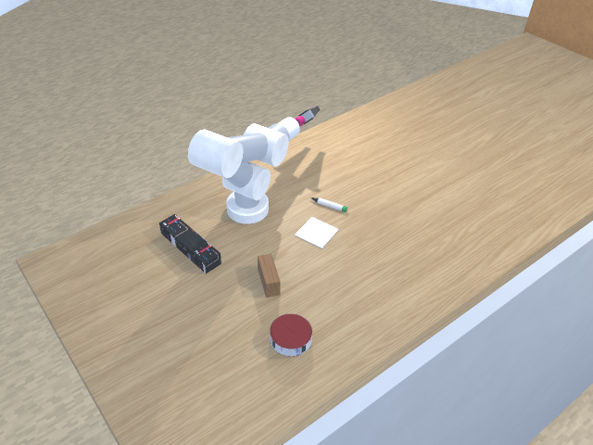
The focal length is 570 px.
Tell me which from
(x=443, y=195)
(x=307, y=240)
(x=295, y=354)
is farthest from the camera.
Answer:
(x=443, y=195)

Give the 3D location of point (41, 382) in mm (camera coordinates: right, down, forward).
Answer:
(-853, 535, 1879)

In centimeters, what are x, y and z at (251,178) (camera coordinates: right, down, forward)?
(-10.4, -10.2, 133.0)

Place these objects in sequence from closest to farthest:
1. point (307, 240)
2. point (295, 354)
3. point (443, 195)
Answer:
point (295, 354) → point (307, 240) → point (443, 195)

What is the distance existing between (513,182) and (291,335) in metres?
0.79

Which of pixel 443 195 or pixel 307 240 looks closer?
pixel 307 240

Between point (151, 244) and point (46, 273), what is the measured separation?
0.24 metres

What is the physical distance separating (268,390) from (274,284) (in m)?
0.23

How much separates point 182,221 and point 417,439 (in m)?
0.75

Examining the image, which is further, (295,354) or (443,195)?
(443,195)

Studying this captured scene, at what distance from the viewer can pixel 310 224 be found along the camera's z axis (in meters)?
1.42

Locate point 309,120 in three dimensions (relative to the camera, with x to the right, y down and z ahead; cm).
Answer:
(3.2, -26.5, 149.1)

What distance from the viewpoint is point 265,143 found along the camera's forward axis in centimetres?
132.6

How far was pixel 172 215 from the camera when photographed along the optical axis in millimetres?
1375

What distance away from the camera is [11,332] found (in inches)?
79.42

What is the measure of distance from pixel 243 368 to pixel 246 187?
1.400 ft

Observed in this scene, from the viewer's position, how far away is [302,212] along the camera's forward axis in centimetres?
145.0

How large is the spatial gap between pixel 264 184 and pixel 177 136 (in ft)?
5.42

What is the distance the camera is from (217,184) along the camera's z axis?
152.0cm

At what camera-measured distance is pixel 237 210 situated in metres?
1.40

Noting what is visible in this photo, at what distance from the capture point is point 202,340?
116.5 cm

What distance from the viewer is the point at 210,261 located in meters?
1.28
